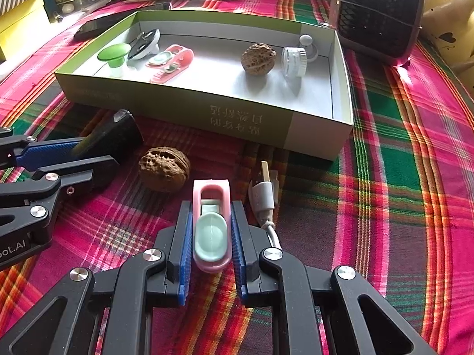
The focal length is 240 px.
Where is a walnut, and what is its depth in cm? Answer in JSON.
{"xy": [163, 166], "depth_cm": 12.4}
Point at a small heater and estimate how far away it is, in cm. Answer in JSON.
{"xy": [376, 4], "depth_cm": 18.4}
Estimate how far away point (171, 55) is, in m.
0.20
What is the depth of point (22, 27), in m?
0.34
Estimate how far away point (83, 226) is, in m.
0.13
